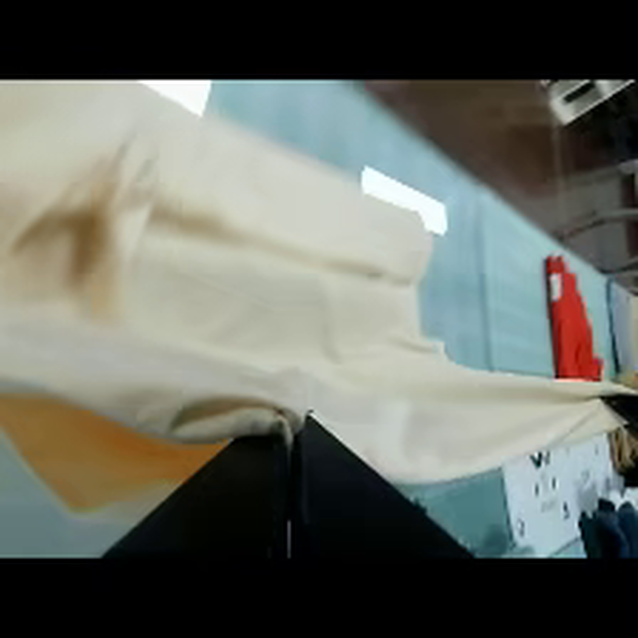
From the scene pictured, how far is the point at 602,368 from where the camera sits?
1460mm

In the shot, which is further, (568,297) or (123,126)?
(568,297)

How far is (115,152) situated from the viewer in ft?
1.321

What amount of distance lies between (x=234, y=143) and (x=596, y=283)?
4.195 ft

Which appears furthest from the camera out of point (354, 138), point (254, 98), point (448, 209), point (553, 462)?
point (553, 462)

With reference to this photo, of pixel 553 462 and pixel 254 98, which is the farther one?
pixel 553 462

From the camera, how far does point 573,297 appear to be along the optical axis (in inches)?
51.81

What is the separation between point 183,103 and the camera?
0.464 meters

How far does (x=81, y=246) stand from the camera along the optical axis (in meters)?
0.376

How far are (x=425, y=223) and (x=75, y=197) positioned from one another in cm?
48.1

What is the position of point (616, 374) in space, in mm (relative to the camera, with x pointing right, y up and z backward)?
(743, -104, -1592)

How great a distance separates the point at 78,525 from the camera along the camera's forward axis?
1.188 ft

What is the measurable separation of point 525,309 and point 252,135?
0.684 m

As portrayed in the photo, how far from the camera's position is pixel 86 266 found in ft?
1.237

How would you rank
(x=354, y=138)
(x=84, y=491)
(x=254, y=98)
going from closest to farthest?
(x=84, y=491), (x=254, y=98), (x=354, y=138)

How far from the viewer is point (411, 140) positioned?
779 mm

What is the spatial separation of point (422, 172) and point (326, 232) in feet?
0.907

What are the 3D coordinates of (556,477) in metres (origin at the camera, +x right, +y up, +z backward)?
(0.419, -0.238, -1.106)

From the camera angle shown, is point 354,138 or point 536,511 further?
point 536,511

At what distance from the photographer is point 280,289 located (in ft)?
1.648

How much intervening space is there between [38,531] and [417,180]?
1.883ft

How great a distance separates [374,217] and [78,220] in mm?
333

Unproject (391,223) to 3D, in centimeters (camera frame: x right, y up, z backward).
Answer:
(9.2, 10.4, -67.1)
